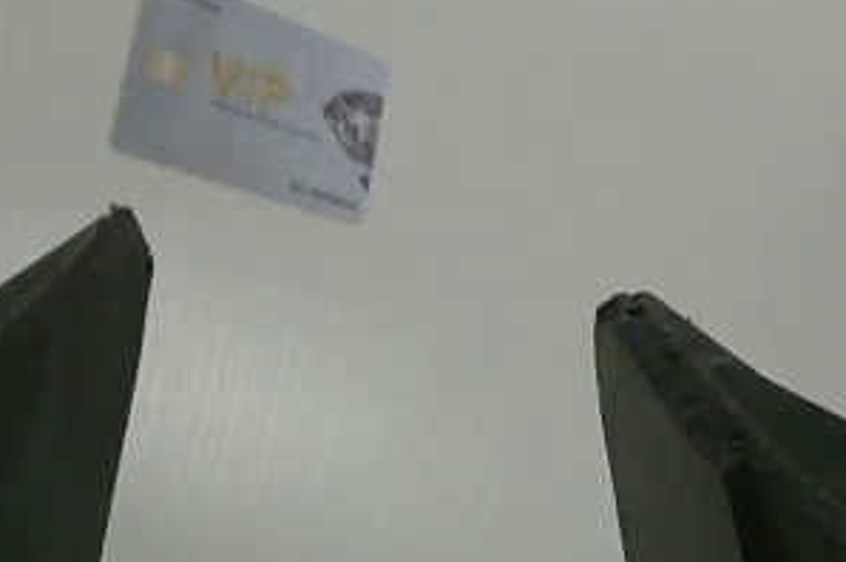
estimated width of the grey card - 0.051m.
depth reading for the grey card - 0.316m.
